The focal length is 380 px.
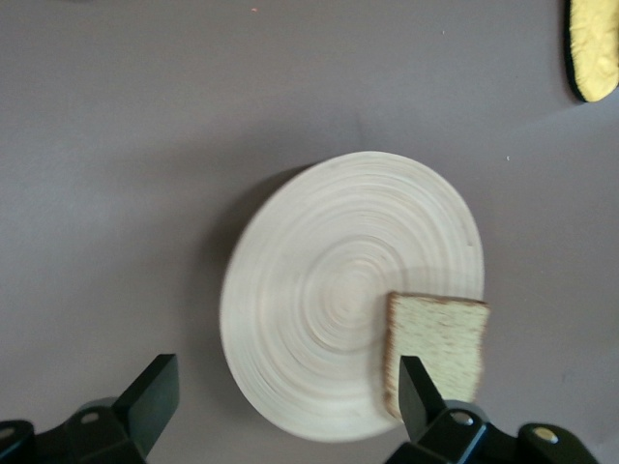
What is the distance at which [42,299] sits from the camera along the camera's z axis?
30.5 centimetres

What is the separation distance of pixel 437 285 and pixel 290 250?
187mm

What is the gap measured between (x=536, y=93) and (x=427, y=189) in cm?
24.4

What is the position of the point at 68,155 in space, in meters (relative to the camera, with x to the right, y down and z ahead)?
(-0.197, -0.065, 0.300)

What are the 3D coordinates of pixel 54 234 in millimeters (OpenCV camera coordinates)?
(-210, -1, 303)

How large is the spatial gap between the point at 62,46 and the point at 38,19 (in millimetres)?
22

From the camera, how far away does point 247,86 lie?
13.69 inches

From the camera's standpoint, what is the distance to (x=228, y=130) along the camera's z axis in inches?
13.65

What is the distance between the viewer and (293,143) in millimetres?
374

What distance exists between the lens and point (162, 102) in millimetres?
322

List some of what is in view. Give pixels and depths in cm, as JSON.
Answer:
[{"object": "yellow oven mitt", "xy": [591, 47], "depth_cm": 50.0}]

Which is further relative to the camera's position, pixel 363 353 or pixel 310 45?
pixel 363 353

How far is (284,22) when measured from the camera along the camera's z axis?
354mm

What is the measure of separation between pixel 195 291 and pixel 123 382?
0.103 metres

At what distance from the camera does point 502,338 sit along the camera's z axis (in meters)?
0.529

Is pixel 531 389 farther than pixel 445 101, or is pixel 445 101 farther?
pixel 531 389

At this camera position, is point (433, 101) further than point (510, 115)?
No

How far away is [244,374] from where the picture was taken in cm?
35.0
